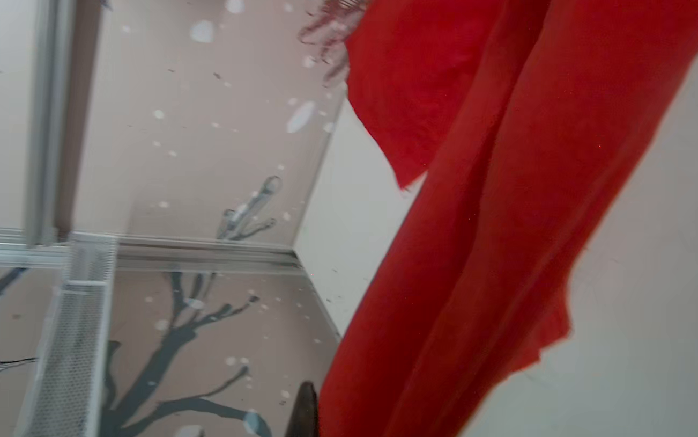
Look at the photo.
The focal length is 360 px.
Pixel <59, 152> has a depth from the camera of 18.0in.
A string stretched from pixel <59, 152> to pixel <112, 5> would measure 7.9in.
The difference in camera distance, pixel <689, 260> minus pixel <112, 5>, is -7.0in.
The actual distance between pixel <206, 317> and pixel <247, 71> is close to 14.7in.
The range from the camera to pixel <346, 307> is 21.8in.
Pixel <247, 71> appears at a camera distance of 21.8in.
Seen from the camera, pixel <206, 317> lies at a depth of 22.4in.
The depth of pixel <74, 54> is 17.3in.
